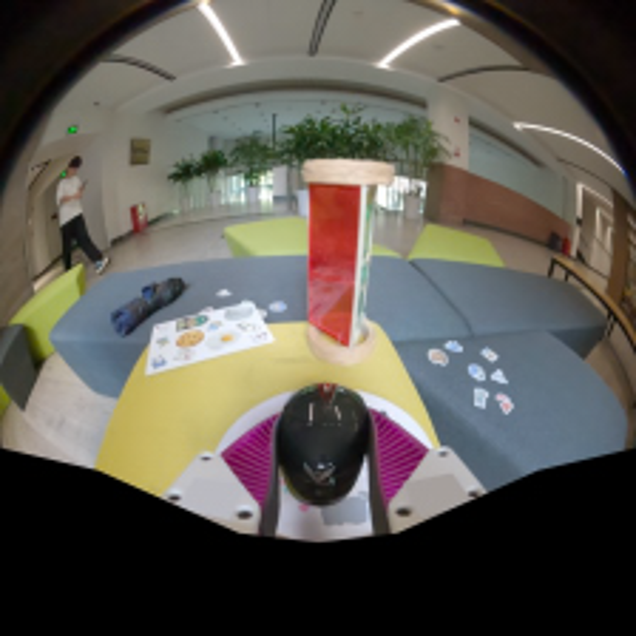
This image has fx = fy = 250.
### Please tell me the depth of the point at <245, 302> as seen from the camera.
565 millimeters

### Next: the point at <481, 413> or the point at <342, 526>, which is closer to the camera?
the point at <342, 526>

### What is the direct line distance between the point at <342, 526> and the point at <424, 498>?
150 millimeters

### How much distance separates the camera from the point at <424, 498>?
62 millimeters

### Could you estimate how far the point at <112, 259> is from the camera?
2424 millimeters

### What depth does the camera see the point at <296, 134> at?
2970 millimeters

